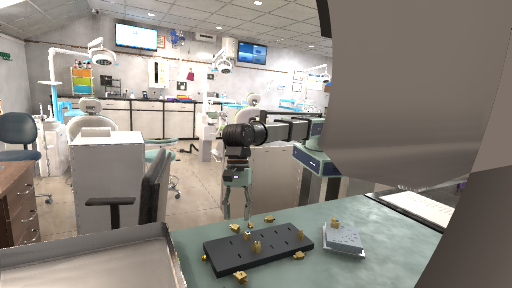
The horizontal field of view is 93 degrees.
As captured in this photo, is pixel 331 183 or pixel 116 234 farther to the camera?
pixel 331 183

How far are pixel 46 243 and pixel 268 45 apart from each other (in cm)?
665.2

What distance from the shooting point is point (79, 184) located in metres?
1.779

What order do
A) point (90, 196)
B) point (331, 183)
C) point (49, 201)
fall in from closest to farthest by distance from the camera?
1. point (331, 183)
2. point (90, 196)
3. point (49, 201)

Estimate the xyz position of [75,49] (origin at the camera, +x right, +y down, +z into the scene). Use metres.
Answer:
(-3.450, -1.806, 4.683)

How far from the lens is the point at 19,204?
137.0cm

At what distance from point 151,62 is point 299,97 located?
417.6 cm

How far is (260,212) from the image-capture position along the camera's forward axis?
207.6 centimetres

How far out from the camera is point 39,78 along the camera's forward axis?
4.539 meters

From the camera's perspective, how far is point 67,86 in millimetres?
4758

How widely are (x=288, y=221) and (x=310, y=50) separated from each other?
22.059 feet

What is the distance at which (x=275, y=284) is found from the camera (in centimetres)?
52.6

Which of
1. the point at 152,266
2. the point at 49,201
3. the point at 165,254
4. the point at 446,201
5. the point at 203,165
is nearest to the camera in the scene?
the point at 152,266

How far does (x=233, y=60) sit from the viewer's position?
18.964 feet

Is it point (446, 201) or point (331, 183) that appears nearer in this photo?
point (446, 201)

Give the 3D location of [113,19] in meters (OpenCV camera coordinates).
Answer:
(-2.819, -2.463, 4.848)

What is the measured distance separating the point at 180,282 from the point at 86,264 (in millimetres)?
227

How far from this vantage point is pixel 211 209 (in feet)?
8.571

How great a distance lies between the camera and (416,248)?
696 millimetres

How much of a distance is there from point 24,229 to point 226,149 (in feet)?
5.010

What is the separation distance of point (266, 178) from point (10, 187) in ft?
5.044

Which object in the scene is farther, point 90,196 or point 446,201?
point 90,196

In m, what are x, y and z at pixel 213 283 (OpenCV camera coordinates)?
(-0.089, 0.293, 0.515)
